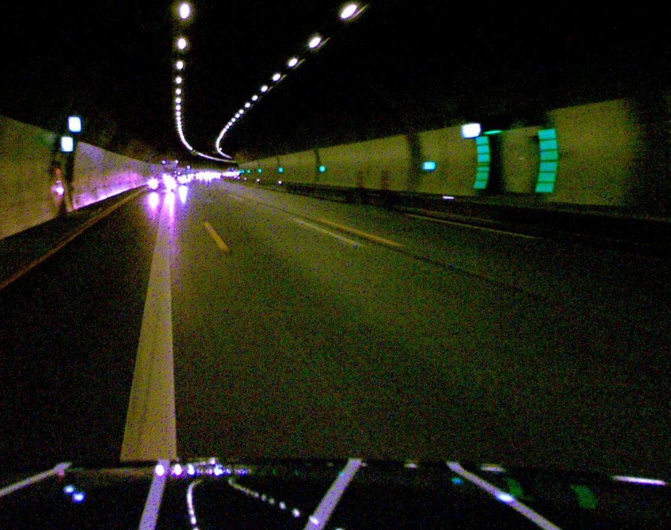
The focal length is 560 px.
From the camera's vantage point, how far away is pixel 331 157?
150ft

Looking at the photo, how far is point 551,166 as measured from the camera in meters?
21.3

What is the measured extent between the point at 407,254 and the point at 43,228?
10.3 meters

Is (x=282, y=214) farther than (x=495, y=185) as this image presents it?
No

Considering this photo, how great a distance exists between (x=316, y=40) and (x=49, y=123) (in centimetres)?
1482

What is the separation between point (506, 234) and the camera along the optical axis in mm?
13055

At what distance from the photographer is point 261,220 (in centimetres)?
1667

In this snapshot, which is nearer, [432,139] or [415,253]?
[415,253]

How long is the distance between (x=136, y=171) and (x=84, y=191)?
111ft

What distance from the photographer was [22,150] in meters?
13.9

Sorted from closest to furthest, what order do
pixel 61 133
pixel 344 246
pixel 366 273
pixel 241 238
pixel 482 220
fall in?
pixel 366 273
pixel 344 246
pixel 241 238
pixel 482 220
pixel 61 133

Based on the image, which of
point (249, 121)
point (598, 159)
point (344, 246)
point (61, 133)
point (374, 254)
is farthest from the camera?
point (249, 121)

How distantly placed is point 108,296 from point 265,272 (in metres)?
2.64

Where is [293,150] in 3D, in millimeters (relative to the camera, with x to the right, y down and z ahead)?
(-4502, -11849, 59479)

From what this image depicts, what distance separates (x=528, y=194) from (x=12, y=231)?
17.3 meters

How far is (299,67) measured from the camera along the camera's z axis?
33.7m

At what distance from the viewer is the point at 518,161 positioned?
78.7 ft

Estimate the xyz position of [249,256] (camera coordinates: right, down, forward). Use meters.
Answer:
(-1.59, -0.12, 10.44)

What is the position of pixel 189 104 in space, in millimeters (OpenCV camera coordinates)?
(-13961, -15369, 52341)

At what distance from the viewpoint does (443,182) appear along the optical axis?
92.3ft

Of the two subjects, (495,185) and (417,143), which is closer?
(495,185)

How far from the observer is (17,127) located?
1283 centimetres

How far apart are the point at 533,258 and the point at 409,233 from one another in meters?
3.44
